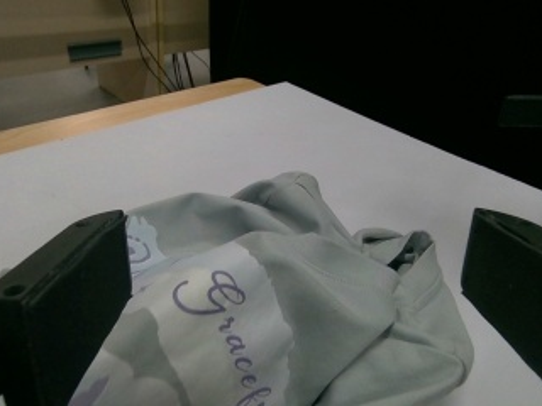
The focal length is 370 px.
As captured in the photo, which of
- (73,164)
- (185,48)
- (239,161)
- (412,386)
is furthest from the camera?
(185,48)

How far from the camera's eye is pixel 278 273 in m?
0.18

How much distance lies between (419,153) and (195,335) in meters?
0.44

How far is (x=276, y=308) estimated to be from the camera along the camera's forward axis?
0.571 feet

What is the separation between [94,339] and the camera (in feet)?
0.24

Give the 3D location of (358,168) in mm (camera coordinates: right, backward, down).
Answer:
(106, -454, -43)

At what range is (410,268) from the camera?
271 millimetres

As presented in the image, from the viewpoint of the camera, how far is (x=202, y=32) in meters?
1.63

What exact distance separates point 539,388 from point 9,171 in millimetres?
474

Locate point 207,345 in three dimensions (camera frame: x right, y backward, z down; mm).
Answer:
(-29, -168, 66)

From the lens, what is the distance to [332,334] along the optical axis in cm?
17.7

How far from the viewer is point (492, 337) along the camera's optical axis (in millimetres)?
274

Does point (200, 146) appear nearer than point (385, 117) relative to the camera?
Yes

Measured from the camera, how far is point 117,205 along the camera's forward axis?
13.24 inches

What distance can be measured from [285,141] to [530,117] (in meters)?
0.27

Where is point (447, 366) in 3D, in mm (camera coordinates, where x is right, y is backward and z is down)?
(95, -200, 88)

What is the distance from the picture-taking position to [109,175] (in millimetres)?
372

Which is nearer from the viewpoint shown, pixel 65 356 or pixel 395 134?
pixel 65 356

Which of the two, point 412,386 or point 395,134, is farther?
point 395,134

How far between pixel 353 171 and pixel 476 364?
245 mm

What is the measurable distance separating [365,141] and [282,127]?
117 millimetres

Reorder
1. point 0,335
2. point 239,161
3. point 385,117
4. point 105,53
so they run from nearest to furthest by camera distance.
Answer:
point 0,335 < point 239,161 < point 385,117 < point 105,53

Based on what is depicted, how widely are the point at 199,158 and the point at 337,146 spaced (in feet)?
0.62
